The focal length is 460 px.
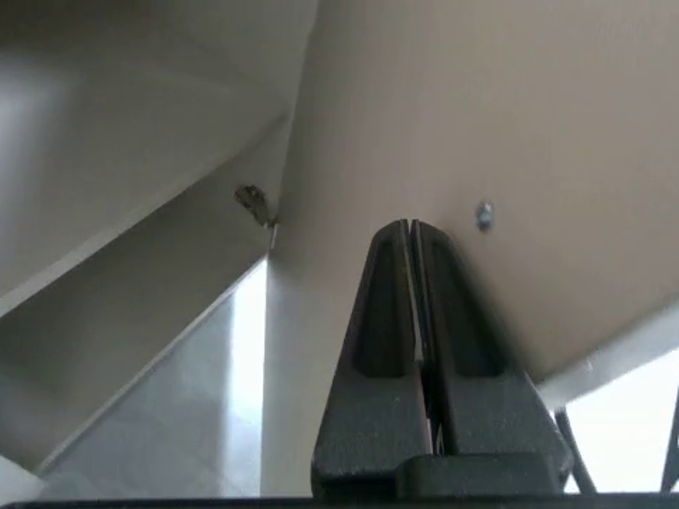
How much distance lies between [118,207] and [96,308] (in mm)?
278

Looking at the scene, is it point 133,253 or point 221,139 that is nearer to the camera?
point 221,139

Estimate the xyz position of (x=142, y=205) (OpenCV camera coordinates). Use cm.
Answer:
(-17.1, -4.3, 41.7)

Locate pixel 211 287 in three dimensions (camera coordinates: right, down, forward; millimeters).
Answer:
(-185, 48, 694)

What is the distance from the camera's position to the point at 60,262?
1.227ft

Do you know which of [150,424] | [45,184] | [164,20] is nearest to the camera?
[45,184]

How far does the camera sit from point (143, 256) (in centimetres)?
68.6

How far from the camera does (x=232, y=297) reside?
80.7 cm

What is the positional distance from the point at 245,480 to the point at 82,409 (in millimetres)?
248

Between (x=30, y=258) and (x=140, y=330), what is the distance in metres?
0.28

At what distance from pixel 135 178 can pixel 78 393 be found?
0.30 metres

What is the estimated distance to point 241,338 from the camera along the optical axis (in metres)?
0.79

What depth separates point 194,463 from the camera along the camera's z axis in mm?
672

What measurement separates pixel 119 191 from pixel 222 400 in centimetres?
41.8

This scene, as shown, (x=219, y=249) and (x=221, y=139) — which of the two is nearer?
(x=221, y=139)

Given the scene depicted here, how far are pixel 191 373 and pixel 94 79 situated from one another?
1.455 ft

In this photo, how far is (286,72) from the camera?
484 mm

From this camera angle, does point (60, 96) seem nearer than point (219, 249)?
Yes

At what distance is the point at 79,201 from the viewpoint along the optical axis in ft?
1.33

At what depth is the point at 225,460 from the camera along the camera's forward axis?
0.69m

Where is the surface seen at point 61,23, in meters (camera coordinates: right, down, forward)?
(-0.290, -0.243, 0.507)

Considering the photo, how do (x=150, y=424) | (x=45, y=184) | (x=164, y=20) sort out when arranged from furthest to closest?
(x=150, y=424) → (x=164, y=20) → (x=45, y=184)

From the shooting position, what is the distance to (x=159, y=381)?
73.0cm
